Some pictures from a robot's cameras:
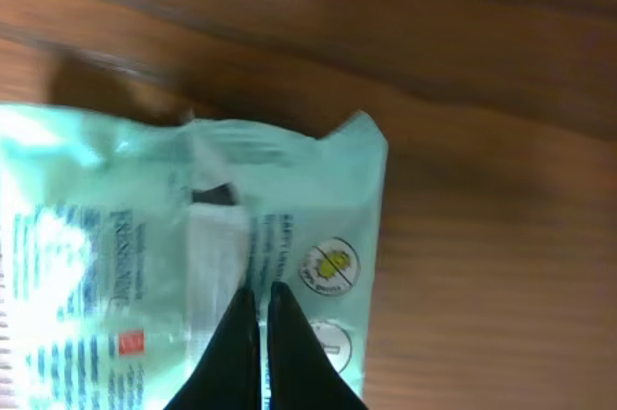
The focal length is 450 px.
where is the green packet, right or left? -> left
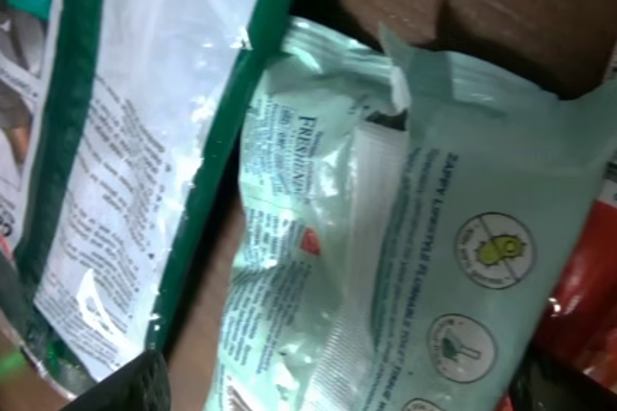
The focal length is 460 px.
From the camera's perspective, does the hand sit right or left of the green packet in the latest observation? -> left
